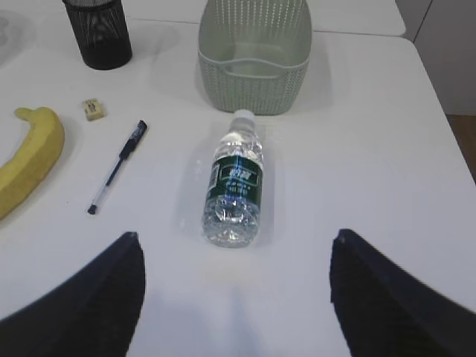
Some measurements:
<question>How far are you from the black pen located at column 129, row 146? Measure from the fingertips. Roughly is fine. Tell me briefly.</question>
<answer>38 centimeters in a straight line.</answer>
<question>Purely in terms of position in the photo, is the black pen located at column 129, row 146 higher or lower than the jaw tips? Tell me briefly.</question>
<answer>The black pen located at column 129, row 146 is higher in the photo.</answer>
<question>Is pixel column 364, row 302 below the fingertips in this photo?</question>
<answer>Yes.</answer>
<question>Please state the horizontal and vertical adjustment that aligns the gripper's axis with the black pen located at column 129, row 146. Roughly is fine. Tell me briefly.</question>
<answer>It's 13 centimeters left and 10 centimeters down.</answer>
